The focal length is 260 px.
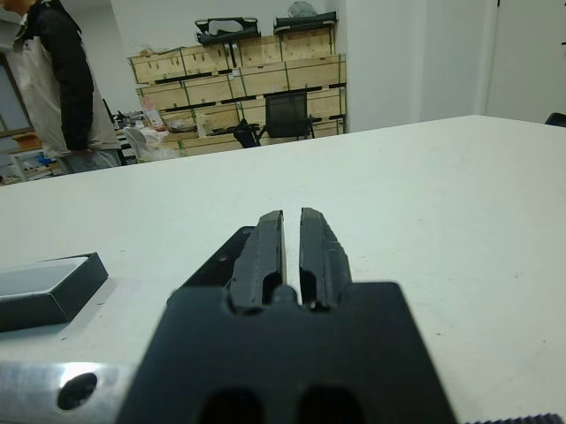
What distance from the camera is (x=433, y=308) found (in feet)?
0.398

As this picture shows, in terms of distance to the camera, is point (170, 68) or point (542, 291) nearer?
point (542, 291)

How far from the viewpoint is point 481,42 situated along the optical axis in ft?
6.874

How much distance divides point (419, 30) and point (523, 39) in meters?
0.754

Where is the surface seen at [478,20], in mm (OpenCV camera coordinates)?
(1488, -1645, 2028)

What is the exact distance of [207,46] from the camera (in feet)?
7.986

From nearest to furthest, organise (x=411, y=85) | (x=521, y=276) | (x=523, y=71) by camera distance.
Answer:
(x=521, y=276), (x=523, y=71), (x=411, y=85)

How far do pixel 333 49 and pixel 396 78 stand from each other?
0.668 metres

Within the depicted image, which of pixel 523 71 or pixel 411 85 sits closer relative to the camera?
pixel 523 71

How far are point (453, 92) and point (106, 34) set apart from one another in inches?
141.48

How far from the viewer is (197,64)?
2488 mm

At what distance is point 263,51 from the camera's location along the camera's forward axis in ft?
8.169

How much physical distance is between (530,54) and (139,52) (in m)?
3.228

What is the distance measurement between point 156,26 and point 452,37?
262.7 centimetres

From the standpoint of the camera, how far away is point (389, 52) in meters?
2.285

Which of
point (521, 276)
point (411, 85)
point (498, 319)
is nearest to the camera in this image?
point (498, 319)

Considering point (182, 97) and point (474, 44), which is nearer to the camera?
point (474, 44)

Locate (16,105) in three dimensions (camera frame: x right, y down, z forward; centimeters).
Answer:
(-318.9, -140.5, 289.7)

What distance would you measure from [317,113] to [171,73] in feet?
4.832

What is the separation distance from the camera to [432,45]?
7.169 feet

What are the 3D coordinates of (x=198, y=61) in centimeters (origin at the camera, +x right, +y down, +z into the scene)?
(-88.7, -157.1, 247.9)

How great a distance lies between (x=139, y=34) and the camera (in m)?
2.436

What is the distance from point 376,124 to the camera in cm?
257.0
